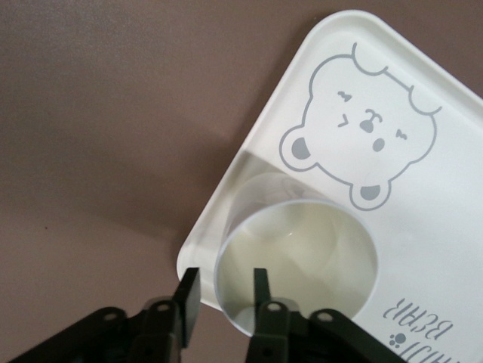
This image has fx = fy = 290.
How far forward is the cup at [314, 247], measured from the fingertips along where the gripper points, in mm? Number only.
27
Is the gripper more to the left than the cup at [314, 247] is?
Yes.
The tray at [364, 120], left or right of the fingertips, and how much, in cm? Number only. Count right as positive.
+9.3
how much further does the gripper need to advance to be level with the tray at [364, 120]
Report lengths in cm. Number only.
4.4
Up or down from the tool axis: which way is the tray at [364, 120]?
up
